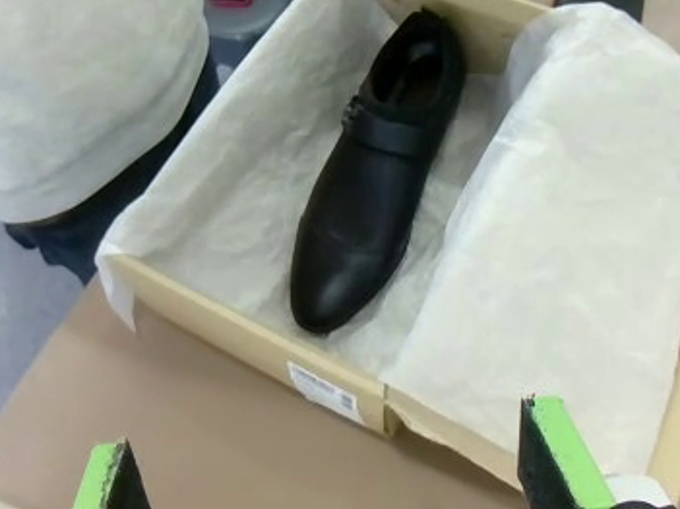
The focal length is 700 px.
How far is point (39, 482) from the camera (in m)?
0.497
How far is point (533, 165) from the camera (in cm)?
45.5
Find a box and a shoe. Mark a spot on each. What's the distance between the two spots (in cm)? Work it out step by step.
Box: pixel (485, 18), depth ≈ 56.4 cm
Shoe: pixel (357, 221), depth ≈ 51.8 cm
Gap across the image ≈ 20.2 cm
Depth gap = 56.4 − 51.8 = 4.6 cm
Distance = √(gap across the image² + depth gap²) = √(20.2² + 4.6²) = 20.7 cm
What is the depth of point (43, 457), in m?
0.508
